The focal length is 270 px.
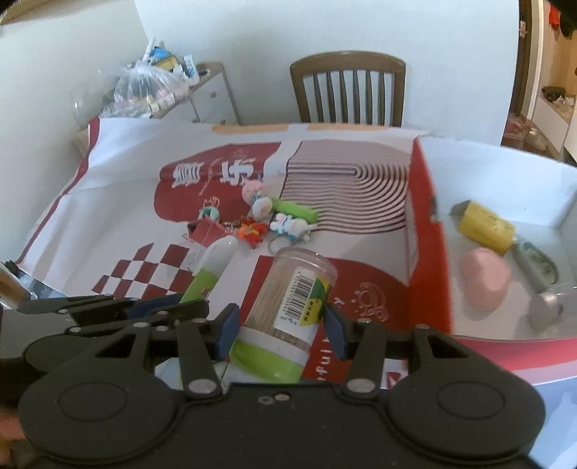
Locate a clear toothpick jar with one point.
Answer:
[290,307]

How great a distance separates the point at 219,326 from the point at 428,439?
0.084 metres

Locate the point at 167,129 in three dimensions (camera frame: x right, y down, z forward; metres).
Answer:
(-0.311, -0.317, 0.632)

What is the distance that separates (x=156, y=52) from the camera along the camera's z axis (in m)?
0.854

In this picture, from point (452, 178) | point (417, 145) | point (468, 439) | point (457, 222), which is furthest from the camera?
point (457, 222)

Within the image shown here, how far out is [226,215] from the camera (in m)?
0.382

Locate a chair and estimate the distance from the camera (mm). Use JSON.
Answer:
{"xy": [349, 61], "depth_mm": 846}

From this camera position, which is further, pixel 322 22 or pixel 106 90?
pixel 322 22

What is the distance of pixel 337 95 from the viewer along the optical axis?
0.994 m

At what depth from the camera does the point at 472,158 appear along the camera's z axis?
0.236m

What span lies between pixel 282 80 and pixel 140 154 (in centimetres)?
74.1

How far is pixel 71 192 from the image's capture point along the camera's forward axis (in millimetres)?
587

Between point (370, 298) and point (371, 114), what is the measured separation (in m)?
1.033

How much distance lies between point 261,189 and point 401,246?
19.5 cm

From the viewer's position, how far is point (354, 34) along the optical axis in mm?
771

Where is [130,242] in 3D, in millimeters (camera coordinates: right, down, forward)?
(-249, -7, 389)

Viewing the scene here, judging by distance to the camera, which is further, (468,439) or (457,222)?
(457,222)

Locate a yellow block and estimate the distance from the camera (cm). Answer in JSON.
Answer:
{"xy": [485, 226], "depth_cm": 24.7}

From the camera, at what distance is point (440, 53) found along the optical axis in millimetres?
713

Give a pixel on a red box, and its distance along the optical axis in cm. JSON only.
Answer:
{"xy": [429, 260], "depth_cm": 18.7}

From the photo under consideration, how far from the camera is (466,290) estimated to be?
9.42 inches

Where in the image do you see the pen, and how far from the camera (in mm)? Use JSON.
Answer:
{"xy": [213, 271], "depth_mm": 214}
